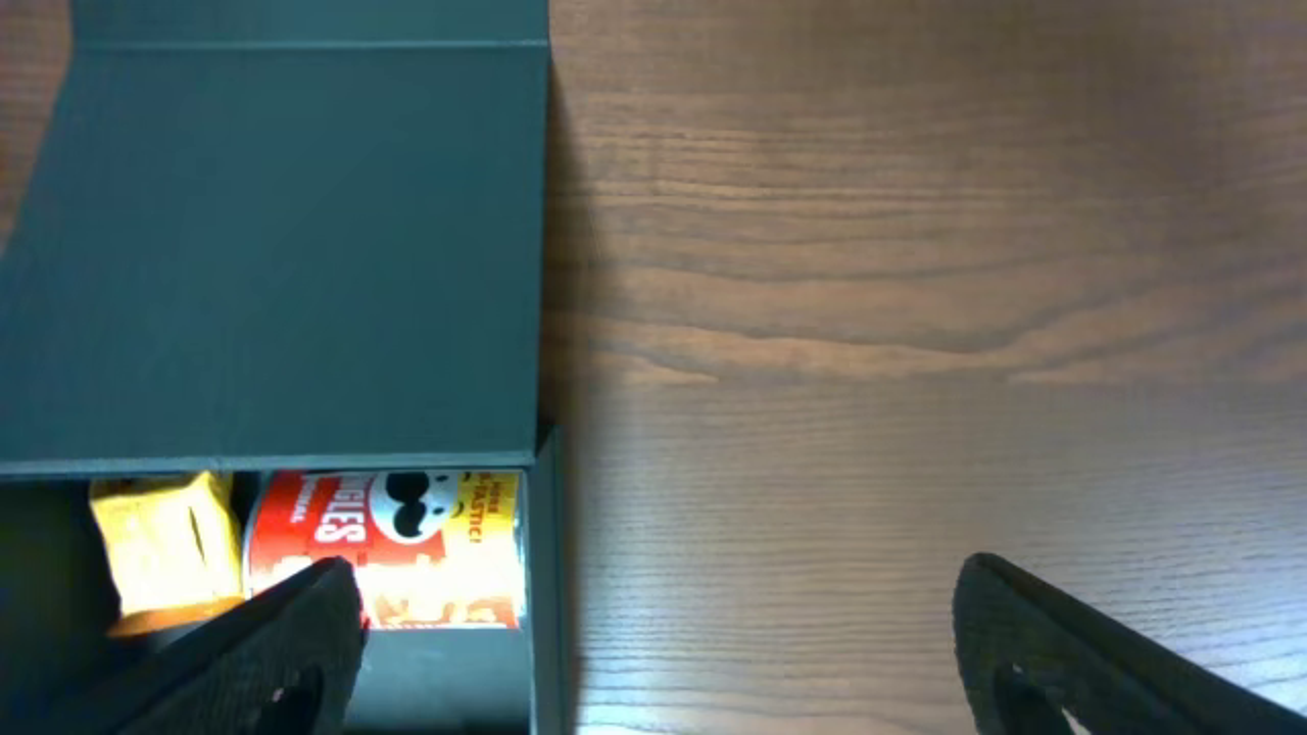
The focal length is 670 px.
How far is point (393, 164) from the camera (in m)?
0.263
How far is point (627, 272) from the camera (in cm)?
29.9
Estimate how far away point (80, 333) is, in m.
0.232
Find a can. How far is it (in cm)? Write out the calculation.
Pixel: (419, 523)
Endpoints: (244, 549), (519, 549)
Size in the image = 519 - 244 = 275 px
Physical size ~ 9.8 cm
Depth = focal length * physical size / size in the image = 670 * 9.8 / 275 = 23.9 cm
